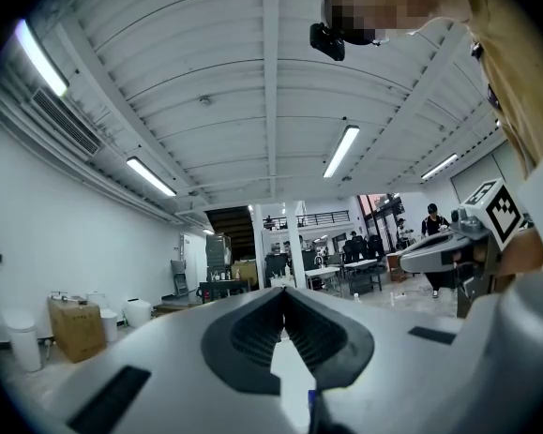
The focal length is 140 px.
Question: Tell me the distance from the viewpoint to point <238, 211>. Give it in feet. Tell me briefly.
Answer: About 13.1 ft from the camera.

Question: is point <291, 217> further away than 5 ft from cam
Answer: yes

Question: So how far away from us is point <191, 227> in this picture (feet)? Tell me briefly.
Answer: 16.5 ft from the camera.

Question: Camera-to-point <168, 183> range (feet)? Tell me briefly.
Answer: 8.5 ft.

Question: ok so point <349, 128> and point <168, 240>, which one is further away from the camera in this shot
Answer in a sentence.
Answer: That would be point <168, 240>.

